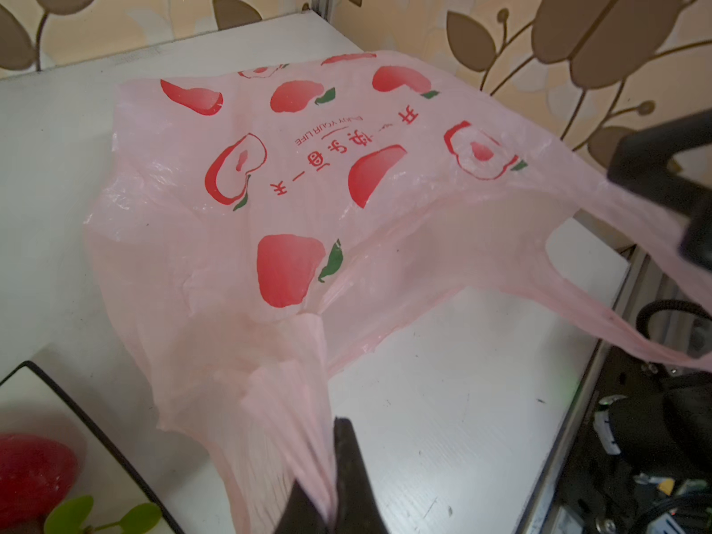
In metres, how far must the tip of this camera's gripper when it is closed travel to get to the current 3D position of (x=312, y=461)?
0.023

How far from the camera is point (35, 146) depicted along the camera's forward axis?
30.8cm

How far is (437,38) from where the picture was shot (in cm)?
54.3

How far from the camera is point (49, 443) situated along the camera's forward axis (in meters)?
0.176

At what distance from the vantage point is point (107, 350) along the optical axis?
23.6cm

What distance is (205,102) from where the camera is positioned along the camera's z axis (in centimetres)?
26.0

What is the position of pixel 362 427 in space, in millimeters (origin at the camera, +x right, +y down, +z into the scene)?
(5, 132, 262)

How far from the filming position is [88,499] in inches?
5.95

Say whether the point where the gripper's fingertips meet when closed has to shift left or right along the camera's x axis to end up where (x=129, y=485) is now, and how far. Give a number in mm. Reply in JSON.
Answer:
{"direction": "left", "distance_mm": 147}

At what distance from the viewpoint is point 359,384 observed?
279mm

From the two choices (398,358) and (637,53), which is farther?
(637,53)

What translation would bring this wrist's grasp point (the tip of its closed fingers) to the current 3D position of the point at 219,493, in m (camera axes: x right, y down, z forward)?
(-0.094, 0.105, 0.119)

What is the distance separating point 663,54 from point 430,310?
0.409 meters

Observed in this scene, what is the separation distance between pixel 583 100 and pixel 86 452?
2.214ft

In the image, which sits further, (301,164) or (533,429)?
(533,429)

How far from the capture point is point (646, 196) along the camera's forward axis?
0.112 metres

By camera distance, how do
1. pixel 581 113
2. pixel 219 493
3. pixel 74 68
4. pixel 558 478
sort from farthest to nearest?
1. pixel 581 113
2. pixel 74 68
3. pixel 558 478
4. pixel 219 493

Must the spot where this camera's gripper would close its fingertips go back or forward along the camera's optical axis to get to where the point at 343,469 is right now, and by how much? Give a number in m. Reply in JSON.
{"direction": "back", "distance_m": 0.022}

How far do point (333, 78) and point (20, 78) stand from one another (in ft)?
1.350

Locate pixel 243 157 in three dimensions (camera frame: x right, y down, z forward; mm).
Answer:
(-91, -82, 233)

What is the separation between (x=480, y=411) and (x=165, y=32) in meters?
0.666

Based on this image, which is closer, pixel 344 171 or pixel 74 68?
pixel 344 171

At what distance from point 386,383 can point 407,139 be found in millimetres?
202

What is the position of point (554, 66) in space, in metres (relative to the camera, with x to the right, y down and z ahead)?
(0.289, -0.276, 0.459)

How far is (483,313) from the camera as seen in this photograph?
35.2 cm

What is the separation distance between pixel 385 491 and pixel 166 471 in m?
0.170

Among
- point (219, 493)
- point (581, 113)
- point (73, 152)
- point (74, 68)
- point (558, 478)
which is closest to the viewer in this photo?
point (219, 493)
